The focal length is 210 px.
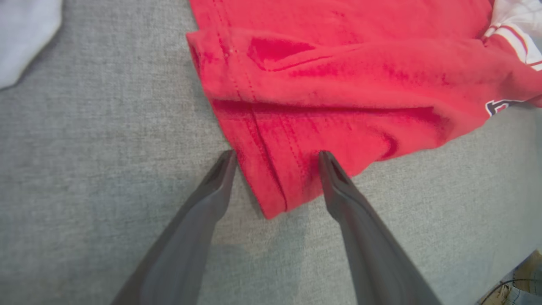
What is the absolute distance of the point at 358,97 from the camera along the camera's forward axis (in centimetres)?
11.3

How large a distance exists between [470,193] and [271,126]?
187mm

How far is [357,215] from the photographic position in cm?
7.0

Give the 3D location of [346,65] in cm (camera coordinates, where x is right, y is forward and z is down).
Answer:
(4.4, 11.9, -4.7)

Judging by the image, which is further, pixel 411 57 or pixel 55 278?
pixel 411 57

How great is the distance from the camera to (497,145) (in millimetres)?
192

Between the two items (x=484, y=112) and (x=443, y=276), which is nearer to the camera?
(x=443, y=276)

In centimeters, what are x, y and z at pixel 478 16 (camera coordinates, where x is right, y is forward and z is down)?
(22.0, 20.4, -13.8)

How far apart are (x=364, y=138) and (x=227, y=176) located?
85mm

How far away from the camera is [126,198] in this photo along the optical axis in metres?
0.084

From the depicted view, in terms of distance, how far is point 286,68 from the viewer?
0.352ft

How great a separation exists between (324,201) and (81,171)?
115mm

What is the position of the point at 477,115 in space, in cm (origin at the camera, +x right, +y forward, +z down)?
(17.6, 16.8, -2.7)

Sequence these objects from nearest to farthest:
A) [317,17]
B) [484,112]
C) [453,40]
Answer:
[317,17] → [453,40] → [484,112]

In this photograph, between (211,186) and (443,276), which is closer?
(211,186)

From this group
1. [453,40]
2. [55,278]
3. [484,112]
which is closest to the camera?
[55,278]

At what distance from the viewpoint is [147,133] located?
8.9cm

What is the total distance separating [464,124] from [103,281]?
237mm

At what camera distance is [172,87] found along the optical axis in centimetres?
9.5

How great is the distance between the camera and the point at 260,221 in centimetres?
10.3

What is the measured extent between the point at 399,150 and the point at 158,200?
138mm

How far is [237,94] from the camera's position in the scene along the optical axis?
3.52 inches

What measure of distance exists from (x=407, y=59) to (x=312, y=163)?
0.315 ft
